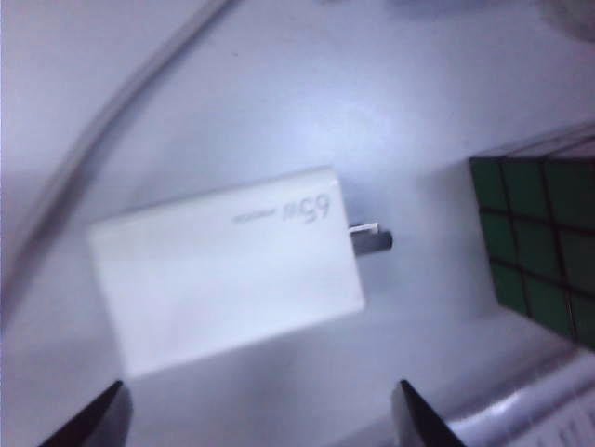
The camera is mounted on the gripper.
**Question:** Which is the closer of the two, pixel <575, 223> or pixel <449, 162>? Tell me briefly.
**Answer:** Pixel <575, 223>, it seems.

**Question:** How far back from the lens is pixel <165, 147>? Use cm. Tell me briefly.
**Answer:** Maybe 14.6 cm.

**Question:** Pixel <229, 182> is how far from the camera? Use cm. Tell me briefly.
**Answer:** Approximately 15.0 cm.

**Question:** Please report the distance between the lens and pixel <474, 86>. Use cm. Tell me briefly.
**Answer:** The depth is 16.3 cm.

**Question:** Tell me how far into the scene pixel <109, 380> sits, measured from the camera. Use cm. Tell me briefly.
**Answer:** Estimated at 14.8 cm.

